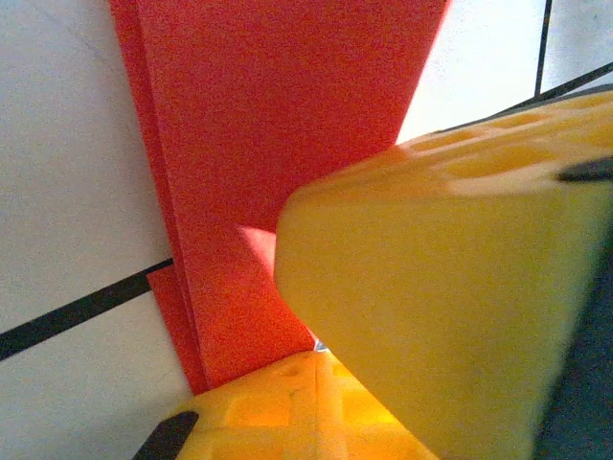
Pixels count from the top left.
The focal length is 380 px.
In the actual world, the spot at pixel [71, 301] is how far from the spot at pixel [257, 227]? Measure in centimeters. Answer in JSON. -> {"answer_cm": 3.0}
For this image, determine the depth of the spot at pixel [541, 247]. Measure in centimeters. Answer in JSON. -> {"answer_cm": 3.2}
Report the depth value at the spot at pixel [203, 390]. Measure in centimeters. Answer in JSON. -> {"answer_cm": 7.6}
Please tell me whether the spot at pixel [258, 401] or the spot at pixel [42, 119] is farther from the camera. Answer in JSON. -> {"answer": "spot at pixel [258, 401]"}
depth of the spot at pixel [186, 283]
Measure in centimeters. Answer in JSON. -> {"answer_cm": 6.4}
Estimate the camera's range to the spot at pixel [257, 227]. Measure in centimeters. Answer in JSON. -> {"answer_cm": 6.3}
